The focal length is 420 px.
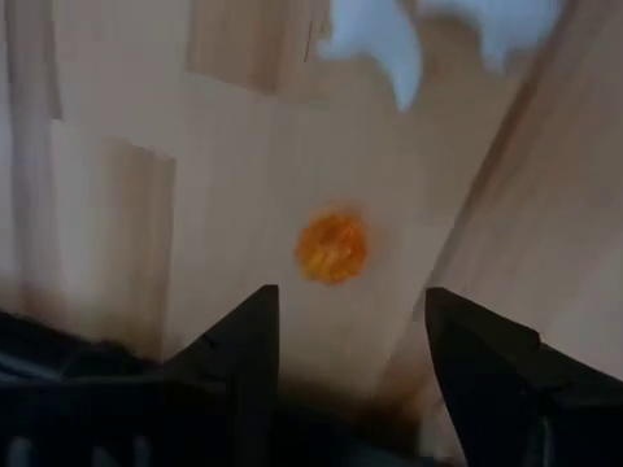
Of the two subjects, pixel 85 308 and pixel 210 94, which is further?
pixel 85 308

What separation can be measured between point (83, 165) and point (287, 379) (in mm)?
112

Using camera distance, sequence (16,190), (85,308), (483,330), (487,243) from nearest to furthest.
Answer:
1. (483,330)
2. (487,243)
3. (16,190)
4. (85,308)

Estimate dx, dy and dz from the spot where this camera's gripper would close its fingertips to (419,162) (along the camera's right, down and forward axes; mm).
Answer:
(16, -41, 15)

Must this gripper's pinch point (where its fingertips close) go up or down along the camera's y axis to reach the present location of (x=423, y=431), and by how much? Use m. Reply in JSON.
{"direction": "down", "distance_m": 0.064}

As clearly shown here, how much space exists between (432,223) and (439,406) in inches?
3.22

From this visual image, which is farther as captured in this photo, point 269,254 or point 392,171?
point 269,254

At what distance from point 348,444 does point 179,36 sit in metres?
0.16

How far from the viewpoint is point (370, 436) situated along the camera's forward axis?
18.2 centimetres

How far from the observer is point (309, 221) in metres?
0.14

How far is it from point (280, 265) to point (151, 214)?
1.93 inches

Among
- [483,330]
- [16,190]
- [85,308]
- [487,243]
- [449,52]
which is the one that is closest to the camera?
[483,330]

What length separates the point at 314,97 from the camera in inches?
4.76

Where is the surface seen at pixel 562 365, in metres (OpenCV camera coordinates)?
(0.042, 0.022, 0.067)

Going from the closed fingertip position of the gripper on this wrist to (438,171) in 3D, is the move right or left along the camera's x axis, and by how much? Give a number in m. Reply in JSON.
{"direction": "right", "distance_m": 0.022}

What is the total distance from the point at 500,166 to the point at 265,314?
0.08 metres

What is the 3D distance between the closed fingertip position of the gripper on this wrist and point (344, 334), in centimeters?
5.4

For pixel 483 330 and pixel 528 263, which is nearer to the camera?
pixel 483 330

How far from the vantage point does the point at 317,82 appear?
119 mm

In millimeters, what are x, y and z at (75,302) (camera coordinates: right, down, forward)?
(-98, 29, 179)

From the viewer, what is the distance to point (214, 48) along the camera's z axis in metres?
0.12

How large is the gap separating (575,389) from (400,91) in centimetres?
8.5

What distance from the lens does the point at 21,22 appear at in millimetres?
128

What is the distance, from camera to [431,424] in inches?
6.76

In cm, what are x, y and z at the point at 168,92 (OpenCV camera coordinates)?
(-4.3, -4.2, 12.9)

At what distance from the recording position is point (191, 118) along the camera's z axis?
13.2cm

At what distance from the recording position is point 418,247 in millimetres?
136
